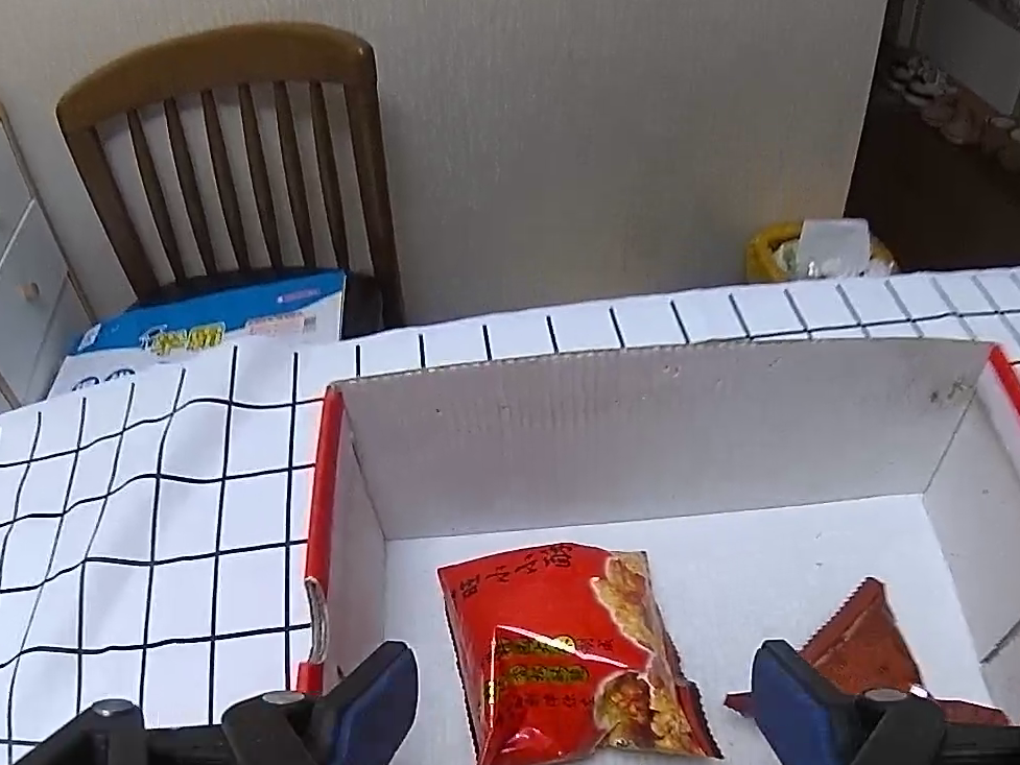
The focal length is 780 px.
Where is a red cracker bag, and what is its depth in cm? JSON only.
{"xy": [568, 662], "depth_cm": 27.3}
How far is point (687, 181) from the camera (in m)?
1.184
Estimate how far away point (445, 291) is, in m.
1.225
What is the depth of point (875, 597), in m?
0.301
